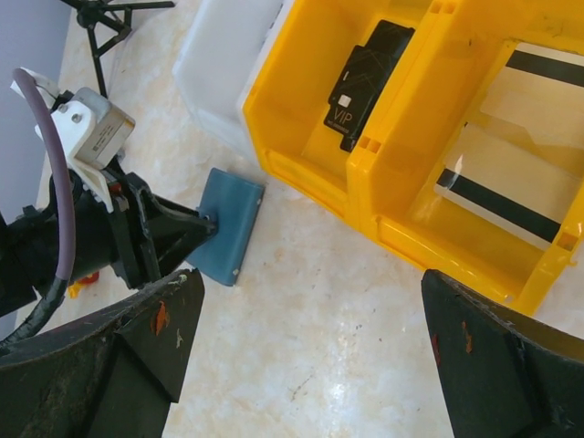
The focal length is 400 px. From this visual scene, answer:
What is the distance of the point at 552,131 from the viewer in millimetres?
238

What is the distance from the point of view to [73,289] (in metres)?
0.561

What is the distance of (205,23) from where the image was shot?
37.5 cm

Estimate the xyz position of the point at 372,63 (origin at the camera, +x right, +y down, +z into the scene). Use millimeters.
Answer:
(68, -131, 329)

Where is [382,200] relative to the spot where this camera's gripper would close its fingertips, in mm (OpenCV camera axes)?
(54, -34, 108)

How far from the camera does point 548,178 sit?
0.773ft

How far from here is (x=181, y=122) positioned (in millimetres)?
502

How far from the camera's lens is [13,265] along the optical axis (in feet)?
0.887

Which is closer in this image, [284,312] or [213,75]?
[284,312]

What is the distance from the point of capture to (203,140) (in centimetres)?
46.9

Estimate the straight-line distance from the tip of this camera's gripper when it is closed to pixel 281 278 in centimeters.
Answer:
22.0

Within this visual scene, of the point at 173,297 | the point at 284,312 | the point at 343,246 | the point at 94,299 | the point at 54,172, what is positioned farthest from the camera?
the point at 94,299

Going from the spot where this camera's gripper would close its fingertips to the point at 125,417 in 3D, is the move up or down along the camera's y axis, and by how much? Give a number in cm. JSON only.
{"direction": "down", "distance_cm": 2.4}

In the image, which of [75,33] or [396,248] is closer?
[396,248]

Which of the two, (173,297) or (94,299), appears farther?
(94,299)

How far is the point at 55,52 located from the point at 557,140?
90.8 cm

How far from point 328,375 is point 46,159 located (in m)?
0.715

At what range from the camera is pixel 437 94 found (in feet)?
0.790

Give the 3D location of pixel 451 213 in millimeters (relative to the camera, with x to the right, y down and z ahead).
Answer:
(113, -4, 273)

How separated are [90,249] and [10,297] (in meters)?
0.056

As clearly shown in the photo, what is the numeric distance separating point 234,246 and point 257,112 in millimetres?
136

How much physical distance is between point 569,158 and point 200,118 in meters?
0.326

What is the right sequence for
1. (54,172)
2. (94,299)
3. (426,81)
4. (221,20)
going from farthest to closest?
(94,299) → (221,20) → (54,172) → (426,81)

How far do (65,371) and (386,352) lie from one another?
259 mm

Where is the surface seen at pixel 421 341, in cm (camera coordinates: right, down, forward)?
(9.3, 8.8, 27.7)

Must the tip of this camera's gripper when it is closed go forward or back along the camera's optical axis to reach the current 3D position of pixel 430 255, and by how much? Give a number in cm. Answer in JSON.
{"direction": "forward", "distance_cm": 9.2}

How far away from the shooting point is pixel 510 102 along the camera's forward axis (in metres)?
0.255
